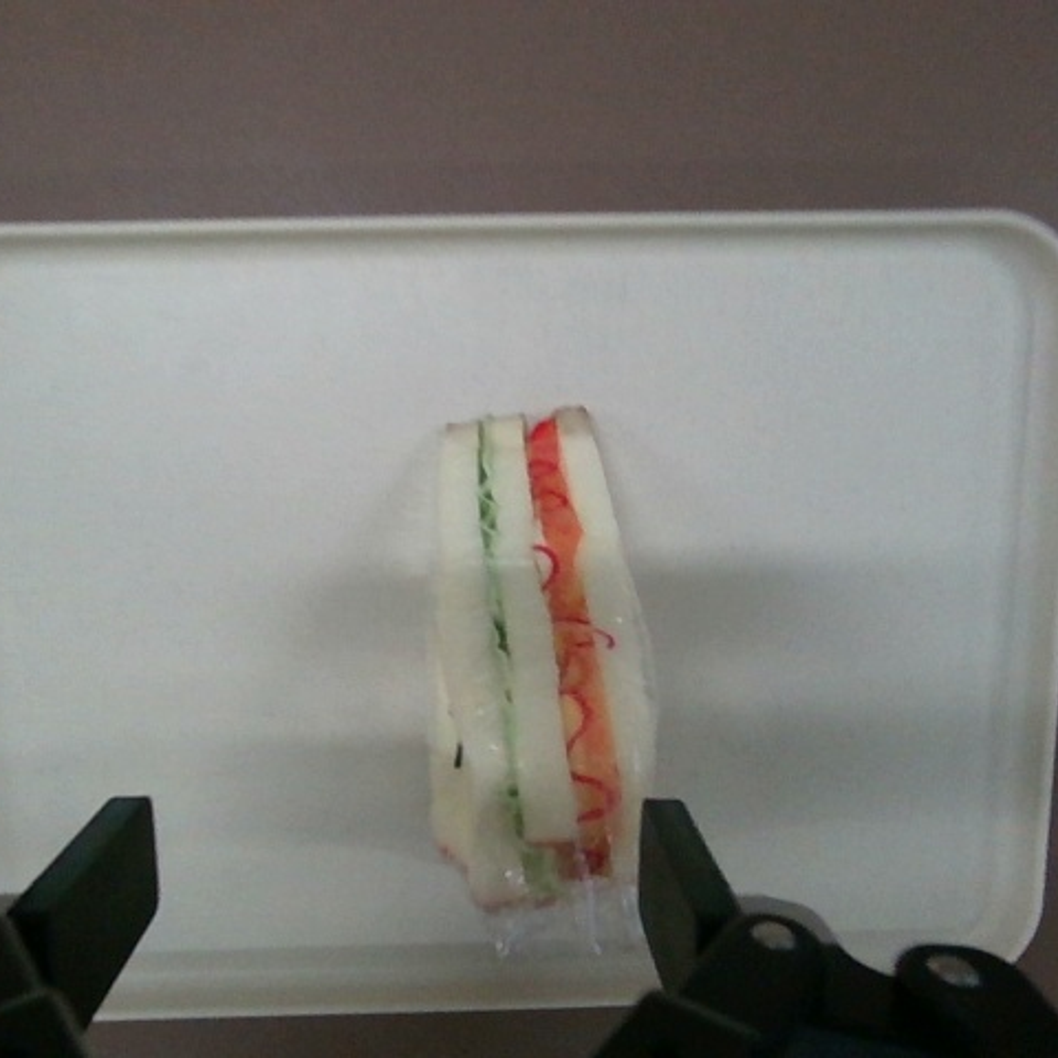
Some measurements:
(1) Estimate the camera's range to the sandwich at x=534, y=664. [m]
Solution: 0.206 metres
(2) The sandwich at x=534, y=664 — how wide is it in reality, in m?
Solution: 0.053 metres
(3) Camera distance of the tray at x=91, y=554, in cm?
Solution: 28.4 centimetres
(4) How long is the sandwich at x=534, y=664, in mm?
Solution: 133 millimetres
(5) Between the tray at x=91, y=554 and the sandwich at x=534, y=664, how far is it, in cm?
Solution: 16.4 centimetres
